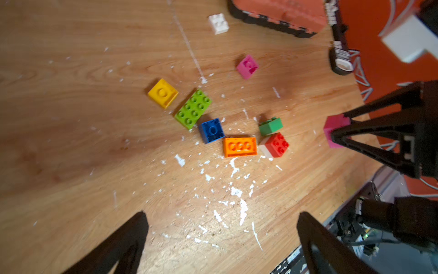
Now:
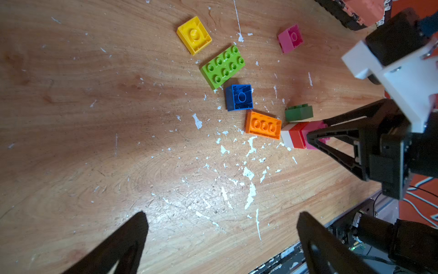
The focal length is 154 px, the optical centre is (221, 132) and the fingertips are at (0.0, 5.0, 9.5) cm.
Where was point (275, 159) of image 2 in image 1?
[259, 172]
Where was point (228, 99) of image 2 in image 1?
[203, 134]
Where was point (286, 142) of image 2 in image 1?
[266, 153]
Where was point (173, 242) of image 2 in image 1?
[179, 272]
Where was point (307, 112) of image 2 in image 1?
[276, 124]
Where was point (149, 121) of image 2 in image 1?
[139, 172]
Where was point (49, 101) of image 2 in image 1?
[58, 180]
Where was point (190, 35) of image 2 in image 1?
[159, 94]
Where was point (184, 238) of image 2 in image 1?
[189, 265]
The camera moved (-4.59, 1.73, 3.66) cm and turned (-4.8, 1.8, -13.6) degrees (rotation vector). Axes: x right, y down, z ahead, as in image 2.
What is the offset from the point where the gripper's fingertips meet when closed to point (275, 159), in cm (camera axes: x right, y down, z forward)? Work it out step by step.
Match in image 1: (259, 172)
Lens distortion: small
Corrected for the turn = (259, 172) rotated by (4.8, -1.8, 13.6) degrees = (245, 165)
Parallax in x = 245 - 275 = -30 px
Pixels from centre = 245 - 221 = 24 px
Depth = (focal length · move right - pixels from centre · move ahead) / parallax = (154 · (-4.59) - 24 · 3.66) / (-30) = (-706.86 - 87.84) / (-30) = -794.7 / (-30) = 26.5 cm
Right of the camera ≈ 9.3 cm
Down from the camera ≈ 4.4 cm
From the fingertips = (right, down, depth) - fingertips = (9.3, 4.4, 26.5) - (0.0, 5.0, 9.5) = (9.3, -0.6, 17.0) cm
If I closed now, would that point be between the fingertips? no
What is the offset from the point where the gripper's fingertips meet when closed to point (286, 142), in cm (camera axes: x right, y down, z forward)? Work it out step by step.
Match in image 1: (266, 153)
Lens distortion: small
Corrected for the turn = (266, 153) rotated by (4.8, -1.8, 13.6) degrees = (256, 149)
Parallax in x = 256 - 286 = -30 px
Pixels from centre = 256 - 221 = 35 px
Depth = (focal length · move right - pixels from centre · move ahead) / parallax = (154 · (-4.59) - 35 · 3.66) / (-30) = (-706.86 - 128.1) / (-30) = -834.96 / (-30) = 27.8 cm
Right of the camera ≈ 11.7 cm
Down from the camera ≈ 1.6 cm
From the fingertips = (right, down, depth) - fingertips = (11.7, 1.6, 27.8) - (0.0, 5.0, 9.5) = (11.7, -3.4, 18.3) cm
If I closed now, would that point be between the fingertips? no
